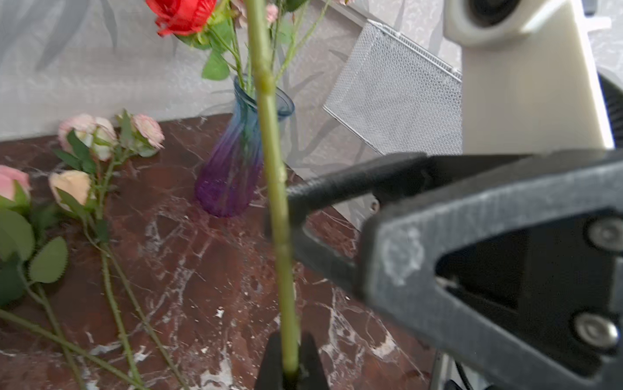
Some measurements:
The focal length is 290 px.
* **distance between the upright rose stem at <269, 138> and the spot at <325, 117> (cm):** 71.5
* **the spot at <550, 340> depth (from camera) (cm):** 8.0
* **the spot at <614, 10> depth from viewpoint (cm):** 47.3
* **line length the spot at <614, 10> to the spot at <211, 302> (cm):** 73.7
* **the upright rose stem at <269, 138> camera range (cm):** 6.0
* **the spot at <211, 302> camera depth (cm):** 41.1
